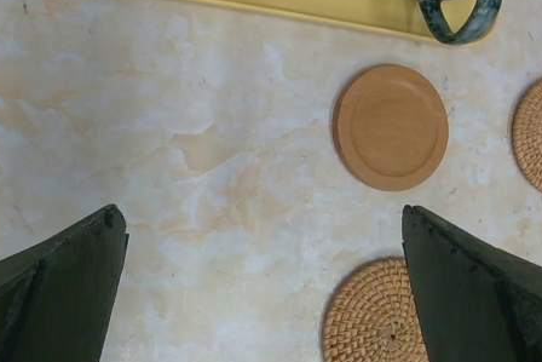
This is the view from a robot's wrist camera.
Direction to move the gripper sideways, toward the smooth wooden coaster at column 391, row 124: right.
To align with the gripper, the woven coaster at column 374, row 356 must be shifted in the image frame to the left.
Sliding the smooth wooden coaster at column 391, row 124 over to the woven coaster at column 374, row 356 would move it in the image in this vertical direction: down.
